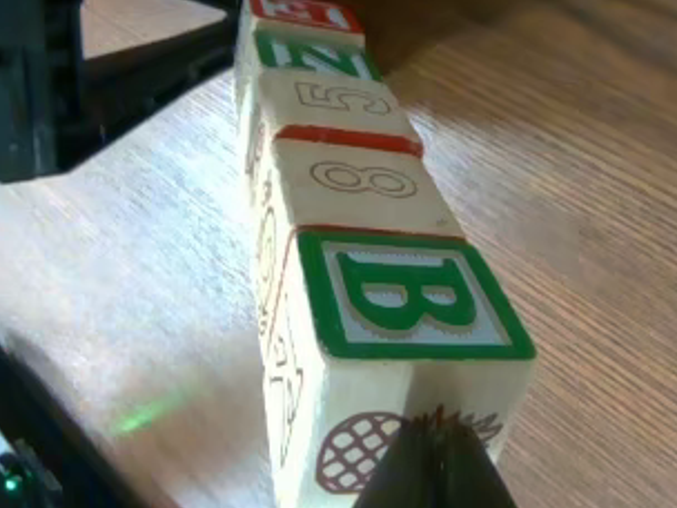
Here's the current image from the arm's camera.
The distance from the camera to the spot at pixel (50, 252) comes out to 40.4 cm.
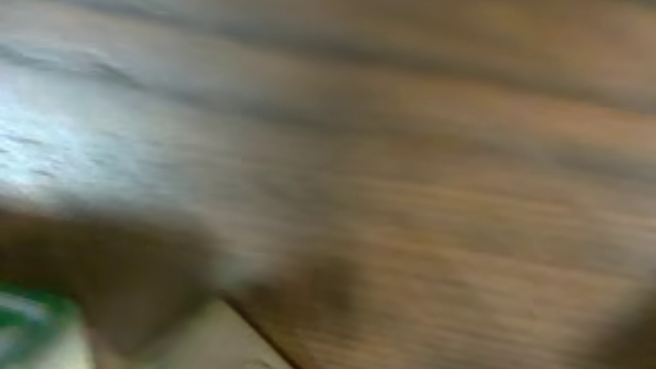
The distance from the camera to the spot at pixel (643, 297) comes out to 9.1 cm.
